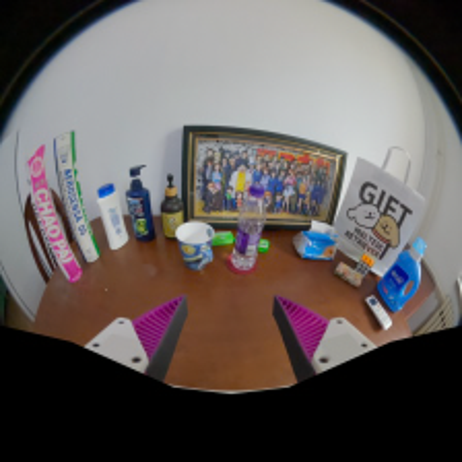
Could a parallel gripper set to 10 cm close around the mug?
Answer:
yep
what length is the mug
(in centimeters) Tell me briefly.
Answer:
Along its longest axis, the mug measures 12.3 cm.
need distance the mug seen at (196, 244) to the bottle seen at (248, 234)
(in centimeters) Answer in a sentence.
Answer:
Taking depth into account, the mug and the bottle are 11.8 cm apart.
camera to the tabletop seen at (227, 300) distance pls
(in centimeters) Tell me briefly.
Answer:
Measured from the camera, the tabletop is 40.1 cm away.
